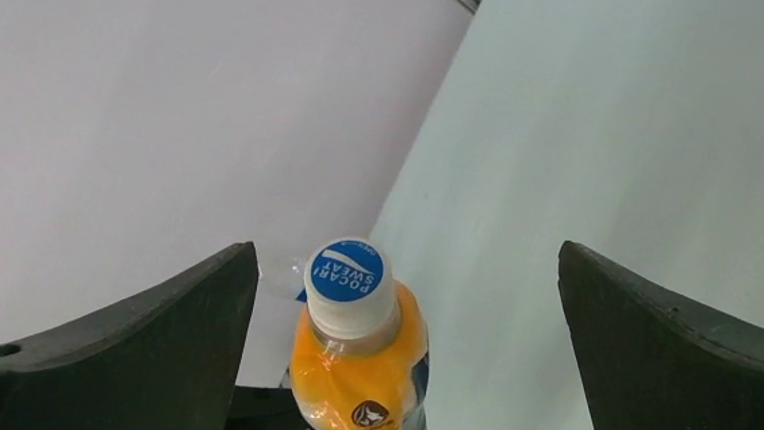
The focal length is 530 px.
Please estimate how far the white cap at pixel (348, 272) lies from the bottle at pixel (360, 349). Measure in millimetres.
33 mm
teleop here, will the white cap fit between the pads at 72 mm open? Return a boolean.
True
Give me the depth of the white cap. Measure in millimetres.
184 mm
